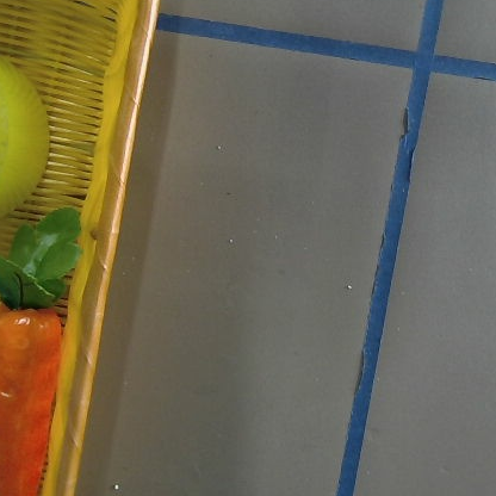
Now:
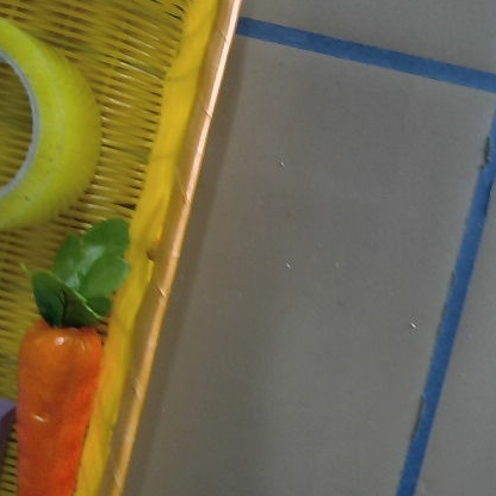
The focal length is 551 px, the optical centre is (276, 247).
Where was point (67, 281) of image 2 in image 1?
[23, 268]
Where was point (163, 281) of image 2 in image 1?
[105, 257]
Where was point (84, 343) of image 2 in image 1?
[42, 323]
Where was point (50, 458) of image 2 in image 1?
[19, 432]
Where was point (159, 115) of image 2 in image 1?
[101, 110]
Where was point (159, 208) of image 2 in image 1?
[100, 192]
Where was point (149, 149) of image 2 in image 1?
[94, 143]
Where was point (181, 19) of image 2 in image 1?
[115, 21]
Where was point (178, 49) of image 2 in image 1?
[114, 49]
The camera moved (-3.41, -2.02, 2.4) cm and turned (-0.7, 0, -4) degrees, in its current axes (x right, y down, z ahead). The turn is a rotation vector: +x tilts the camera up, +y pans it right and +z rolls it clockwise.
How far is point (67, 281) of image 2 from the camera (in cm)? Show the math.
Same point in image 1: (23, 268)
Lens distortion: small
Without the rotation = (23, 268) rotated by (0.7, 0, 4) degrees = (22, 244)
Parallax in x = 22 - 67 = -45 px
Pixels from centre = 22 - 276 = -254 px
Depth = (focal length * move right - pixels from centre * move ahead) / parallax = (551 * (-3.41) - (-254) * 2.4) / (-45) = (-1878.91 - (-609.6)) / (-45) = -1269.31 / (-45) = 28.2 cm
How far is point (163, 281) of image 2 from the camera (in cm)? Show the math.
Same point in image 1: (105, 257)
Lens distortion: small
Without the rotation = (105, 257) rotated by (0.7, 0, 4) degrees = (105, 238)
Parallax in x = 105 - 163 = -58 px
Pixels from centre = 105 - 276 = -171 px
Depth = (focal length * move right - pixels from centre * move ahead) / parallax = (551 * (-3.41) - (-171) * 2.4) / (-58) = (-1878.91 - (-410.4)) / (-58) = -1468.51 / (-58) = 25.3 cm
